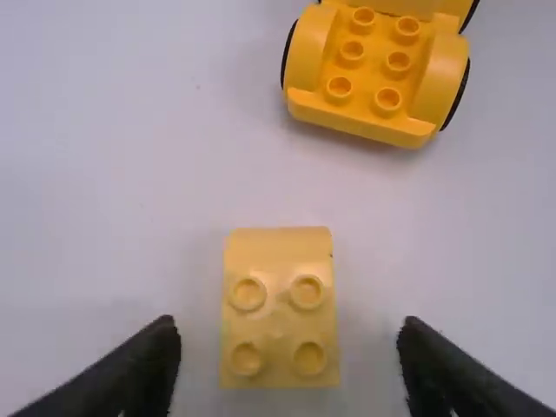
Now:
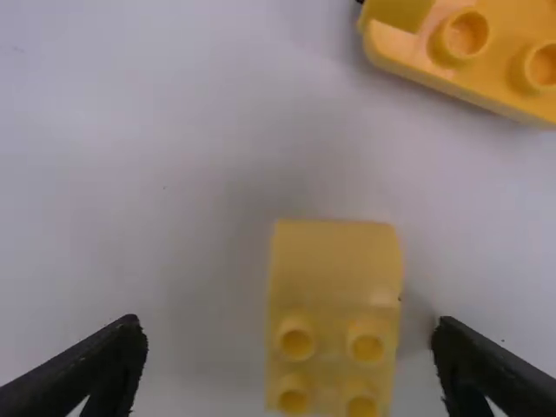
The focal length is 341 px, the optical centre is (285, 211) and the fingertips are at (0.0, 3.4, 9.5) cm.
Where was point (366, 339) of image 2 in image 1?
[307, 283]
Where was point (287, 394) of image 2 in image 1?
[240, 348]
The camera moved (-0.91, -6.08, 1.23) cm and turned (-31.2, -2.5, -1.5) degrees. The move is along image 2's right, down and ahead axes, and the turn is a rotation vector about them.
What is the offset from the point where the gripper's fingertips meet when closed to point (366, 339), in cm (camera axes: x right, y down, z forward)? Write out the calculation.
In image 1: (307, 283)
Lens distortion: small
Corrected for the turn = (307, 283) rotated by (31.2, 2.5, 1.5) degrees = (324, 92)
Shift in y = 92 - 339 = -247 px
Pixels from centre = 92 - 211 = -119 px
Depth = (focal length * move down - pixels from centre * move ahead) / shift = (341 * (-6.08) - (-119) * 1.23) / (-247) = (-2073.28 - (-146.37)) / (-247) = -1926.91 / (-247) = 7.8 cm
Right of the camera = (x - centre x) * depth / focal length = (366 - 285) * 7.8 / 341 = 1.9 cm
Down from the camera = (y - centre y) * depth / focal length = (339 - 211) * 7.8 / 341 = 2.9 cm
Offset = (right, down, depth) - fingertips = (1.9, 2.9, 7.8) - (0.0, 3.4, 9.5) = (1.9, -0.5, -1.7) cm
Would closing now pinch that exact spot? maybe
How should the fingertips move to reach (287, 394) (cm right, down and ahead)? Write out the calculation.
In image 1: (240, 348)
Lens distortion: small
Corrected for the turn = (240, 348) rotated by (31.2, 2.5, 1.5) degrees = (257, 154)
Shift in y = 154 - 394 = -240 px
Pixels from centre = 154 - 211 = -57 px
Depth = (focal length * move down - pixels from centre * move ahead) / shift = (341 * (-6.08) - (-57) * 1.23) / (-240) = (-2073.28 - (-70.11)) / (-240) = -2003.17 / (-240) = 8.3 cm
Right of the camera = (x - centre x) * depth / focal length = (287 - 285) * 8.3 / 341 = 0.0 cm
Down from the camera = (y - centre y) * depth / focal length = (394 - 211) * 8.3 / 341 = 4.5 cm
Offset = (right, down, depth) - fingertips = (0.0, 4.5, 8.3) - (0.0, 3.4, 9.5) = (0.0, 1.1, -1.2) cm
Would closing now pinch that exact spot? yes
